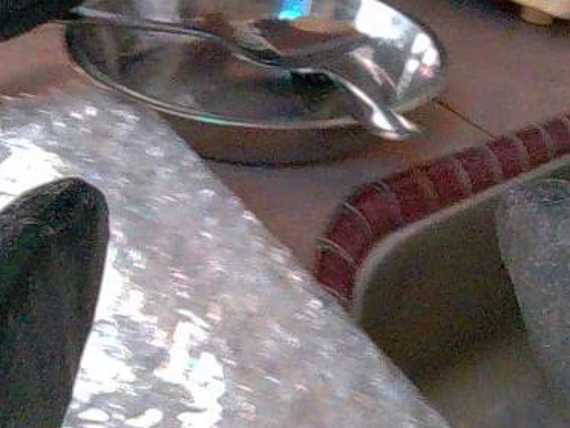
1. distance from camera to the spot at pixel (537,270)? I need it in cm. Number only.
8.8
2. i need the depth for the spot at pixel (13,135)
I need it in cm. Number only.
16.8
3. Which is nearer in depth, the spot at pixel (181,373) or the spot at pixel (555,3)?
spot at pixel (181,373)
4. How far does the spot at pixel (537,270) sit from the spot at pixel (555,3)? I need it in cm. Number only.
30.2
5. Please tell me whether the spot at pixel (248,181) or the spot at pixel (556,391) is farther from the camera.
spot at pixel (248,181)
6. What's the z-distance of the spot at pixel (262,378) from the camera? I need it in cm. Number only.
11.2
